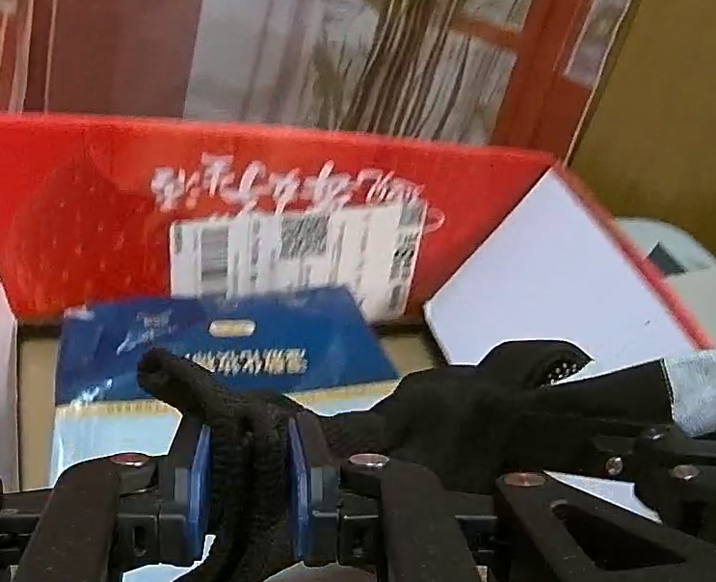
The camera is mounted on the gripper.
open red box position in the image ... (259, 185)
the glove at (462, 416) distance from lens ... 179 millimeters
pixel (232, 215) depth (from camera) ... 303 millimeters
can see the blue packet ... Yes
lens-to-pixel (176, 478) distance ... 103 millimeters
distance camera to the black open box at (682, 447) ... Black open box not visible
